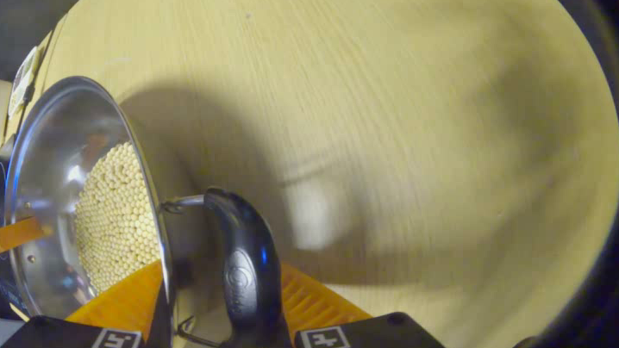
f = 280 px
viewer distance to the spot at (408, 262) (inches) ... 5.0
viewer distance to the spot at (34, 50) (inches) ... 12.9
viewer distance to the spot at (263, 336) (inches) ... 3.2
viewer distance to the spot at (113, 308) (inches) ... 2.8
viewer distance to the spot at (142, 250) (inches) ... 6.7
viewer distance to the spot at (271, 208) (inches) ... 6.0
the spot at (333, 15) observed depth (inches) ... 5.8
